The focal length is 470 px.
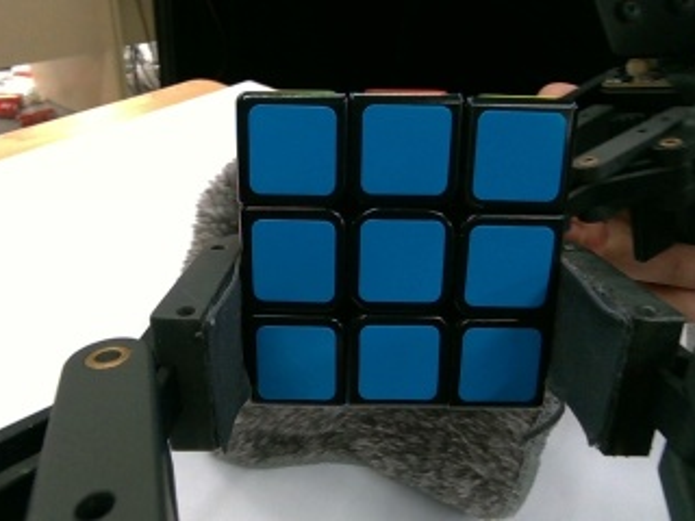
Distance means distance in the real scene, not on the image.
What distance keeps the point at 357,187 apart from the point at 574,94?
165mm

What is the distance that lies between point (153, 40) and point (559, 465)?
2.264 m

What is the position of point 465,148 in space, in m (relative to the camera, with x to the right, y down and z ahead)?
(0.020, -0.019, 0.079)

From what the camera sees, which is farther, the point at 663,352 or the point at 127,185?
the point at 127,185

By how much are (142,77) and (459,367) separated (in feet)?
7.593

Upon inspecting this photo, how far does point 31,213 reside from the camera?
323 millimetres

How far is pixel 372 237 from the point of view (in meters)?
0.083

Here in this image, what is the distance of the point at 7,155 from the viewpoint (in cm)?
40.9

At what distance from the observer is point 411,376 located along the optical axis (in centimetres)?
9.0

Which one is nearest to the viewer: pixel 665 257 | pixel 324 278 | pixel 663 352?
pixel 663 352

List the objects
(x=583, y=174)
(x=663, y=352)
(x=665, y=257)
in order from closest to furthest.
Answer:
(x=663, y=352), (x=583, y=174), (x=665, y=257)

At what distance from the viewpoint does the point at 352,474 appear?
21.1cm

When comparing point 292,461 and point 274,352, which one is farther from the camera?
point 292,461

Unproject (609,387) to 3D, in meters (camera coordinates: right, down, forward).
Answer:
(0.037, 0.018, 0.067)

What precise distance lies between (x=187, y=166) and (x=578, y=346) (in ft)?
1.261

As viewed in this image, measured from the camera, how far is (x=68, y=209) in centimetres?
33.3

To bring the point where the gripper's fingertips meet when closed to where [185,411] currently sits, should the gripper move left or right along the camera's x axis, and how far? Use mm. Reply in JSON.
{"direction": "left", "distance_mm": 33}

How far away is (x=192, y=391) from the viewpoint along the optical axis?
70mm

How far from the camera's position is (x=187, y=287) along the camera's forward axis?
0.078 m

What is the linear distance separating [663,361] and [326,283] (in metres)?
0.052

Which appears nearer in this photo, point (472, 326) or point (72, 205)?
point (472, 326)

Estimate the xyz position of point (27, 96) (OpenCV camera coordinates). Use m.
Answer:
(-1.375, -0.704, 1.994)

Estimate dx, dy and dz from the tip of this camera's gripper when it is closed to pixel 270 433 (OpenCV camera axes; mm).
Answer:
(-43, 70, 96)

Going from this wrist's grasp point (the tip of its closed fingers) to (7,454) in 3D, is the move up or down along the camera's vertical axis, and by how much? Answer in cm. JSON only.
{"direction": "down", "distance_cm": 1.8}

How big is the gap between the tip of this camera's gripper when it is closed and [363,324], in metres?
0.027

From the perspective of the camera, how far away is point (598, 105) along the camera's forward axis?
0.628 ft
